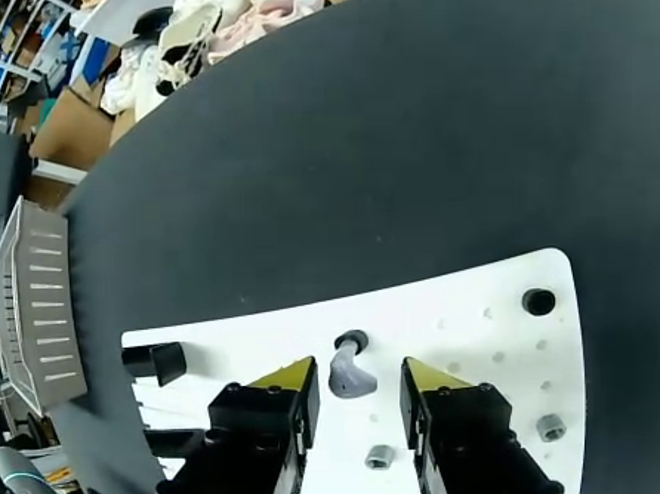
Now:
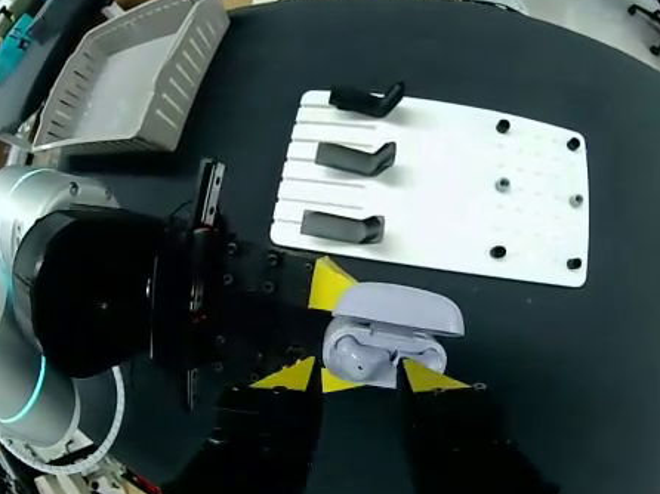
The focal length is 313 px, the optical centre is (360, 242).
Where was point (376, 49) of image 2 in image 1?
[160, 227]
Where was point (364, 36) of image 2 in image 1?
[147, 206]
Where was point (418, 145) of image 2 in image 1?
hidden
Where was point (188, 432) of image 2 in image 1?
out of view
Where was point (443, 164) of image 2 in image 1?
hidden
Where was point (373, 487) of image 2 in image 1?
out of view
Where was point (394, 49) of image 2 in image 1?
[176, 216]
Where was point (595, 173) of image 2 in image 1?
[602, 317]
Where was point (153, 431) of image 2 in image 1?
out of view
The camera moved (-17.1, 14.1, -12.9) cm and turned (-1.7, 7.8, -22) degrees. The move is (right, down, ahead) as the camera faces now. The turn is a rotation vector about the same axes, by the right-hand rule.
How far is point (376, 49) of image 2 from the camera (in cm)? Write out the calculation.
Same point in image 1: (160, 227)
Lens distortion: too large to triangulate
Depth ≈ 30.0 cm
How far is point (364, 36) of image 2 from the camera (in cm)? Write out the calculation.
Same point in image 1: (147, 206)
Lens distortion: too large to triangulate
Depth ≈ 30.5 cm
